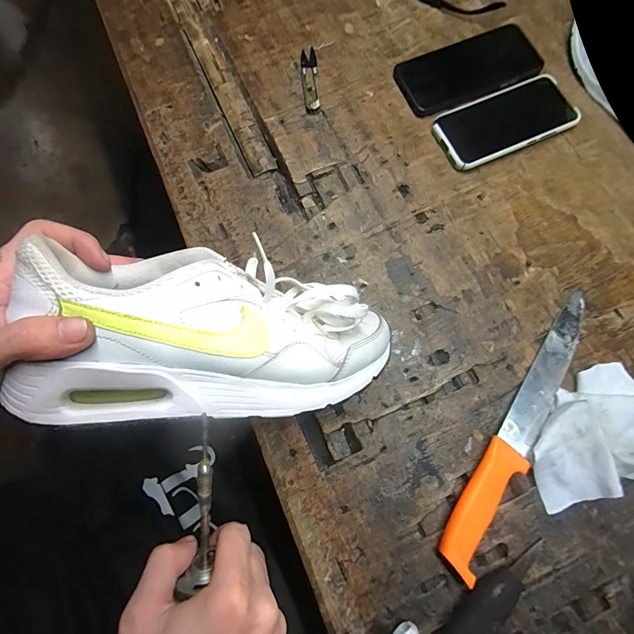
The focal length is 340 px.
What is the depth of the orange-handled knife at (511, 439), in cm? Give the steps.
Opposite edges: (582, 291), (452, 568)
True span parallel to the image plane ≈ 28.5 cm
Apparent span = √((582 − 452)² + (568 − 291)²) = 306 px
Distance from the camera = focal length × true span ÷ apparent span = 340 × 28.5 ÷ 306 = 31.7 cm
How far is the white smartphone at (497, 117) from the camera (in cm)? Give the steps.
Opposite edges: (441, 148), (565, 97)
True span parallel to the image plane ≈ 16.0 cm
Apparent span = √((565 − 441)² + (148 − 97)²) = 134 px
Distance from the camera = focal length × true span ÷ apparent span = 340 × 16.0 ÷ 134 = 40.6 cm
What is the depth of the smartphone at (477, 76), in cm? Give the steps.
Opposite edges: (402, 94), (534, 47)
True span parallel to the image plane ≈ 17.3 cm
Apparent span = √((534 − 402)² + (94 − 47)²) = 140 px
Distance from the camera = focal length × true span ÷ apparent span = 340 × 17.3 ÷ 140 = 42.0 cm
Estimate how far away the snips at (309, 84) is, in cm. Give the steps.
Opposite edges: (310, 47), (314, 113)
True span parallel to the image plane ≈ 8.3 cm
Apparent span = √((314 − 310)² + (113 − 47)²) = 66 px
Distance from the camera = focal length × true span ÷ apparent span = 340 × 8.3 ÷ 66 = 42.8 cm
